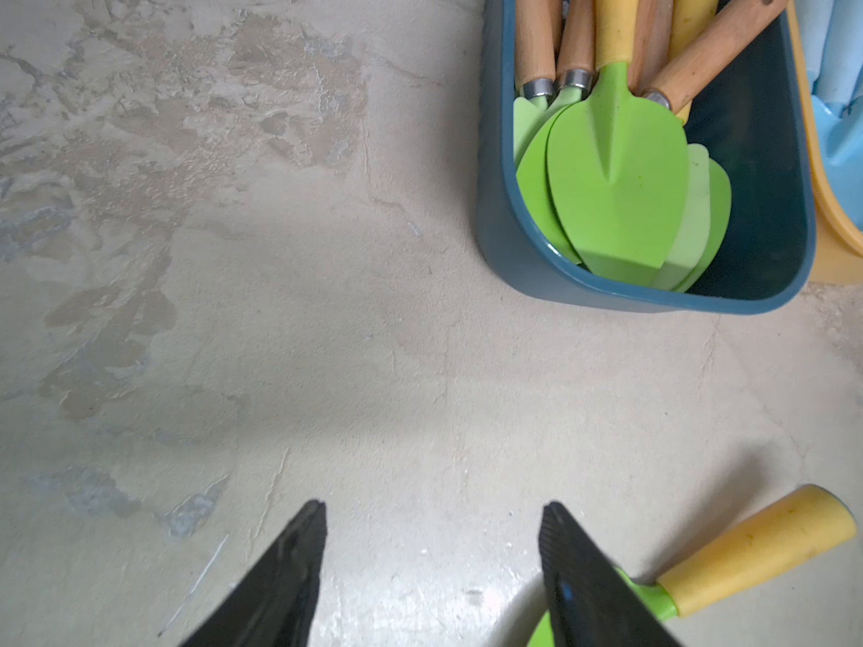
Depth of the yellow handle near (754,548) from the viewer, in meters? ~0.184m
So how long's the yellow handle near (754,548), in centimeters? ~9.7cm
